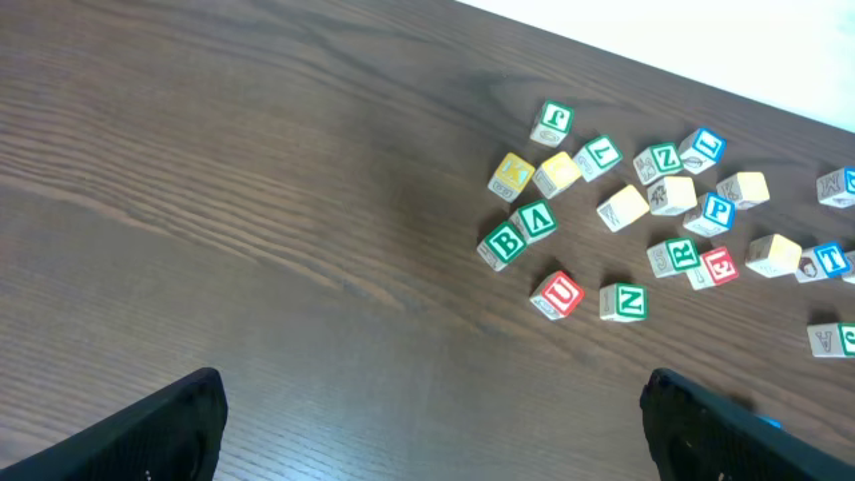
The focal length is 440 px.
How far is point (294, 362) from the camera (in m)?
0.368
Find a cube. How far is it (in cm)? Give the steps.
Position in the image: (556, 298)
Opposite edges: (541, 311), (572, 280)
Span in the image = √((572 − 541)² + (311 − 280)²) = 44 px
Real span ≈ 4.0 cm
Depth = focal length × real span ÷ span in the image = 440 × 4.0 ÷ 44 = 40.0 cm
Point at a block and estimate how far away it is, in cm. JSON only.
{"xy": [624, 207], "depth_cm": 40.9}
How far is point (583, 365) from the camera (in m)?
0.394
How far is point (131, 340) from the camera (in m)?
0.358
